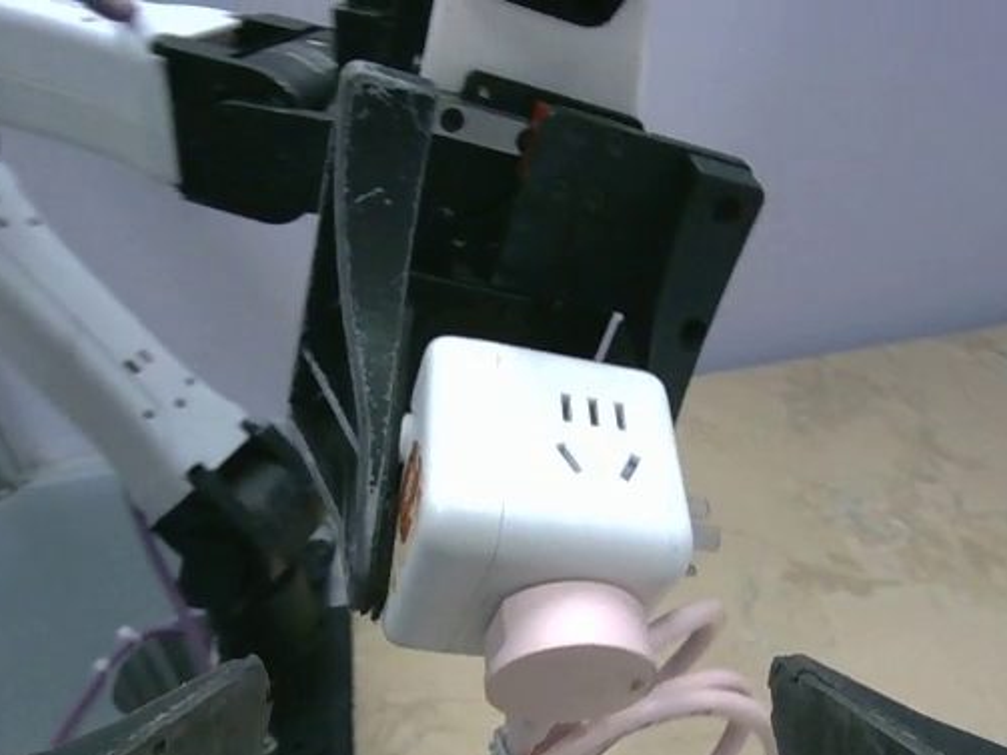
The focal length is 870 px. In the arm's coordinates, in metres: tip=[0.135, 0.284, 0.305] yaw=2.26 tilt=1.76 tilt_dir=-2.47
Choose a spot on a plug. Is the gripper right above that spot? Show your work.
Plug: pixel (541, 495)
Where the gripper would land: below the picture
Error right in the picture ~ 0.004 m
Error up in the picture ~ 0.035 m
Picture right, in the arm's axes = (cos(yaw), sin(yaw)) = (cos(2.26), sin(2.26)) = (-0.636, 0.772)
Picture up, in the arm's axes = (-sin(yaw), cos(yaw)) = (-0.772, -0.636)
Move = error right * picture right + error up * picture up = 0.004 * (-0.636, 0.772) + 0.035 * (-0.772, -0.636) = (-0.030, -0.019) m
Goal = tip + move = (0.135, 0.284) + (-0.030, -0.019) = (0.105, 0.265) m
Distance to move = sqrt((-0.030)**2 + (-0.019)**2) = 0.036 m
Lined up (within 0.02 m)? 0.036 >= 0.02, so no
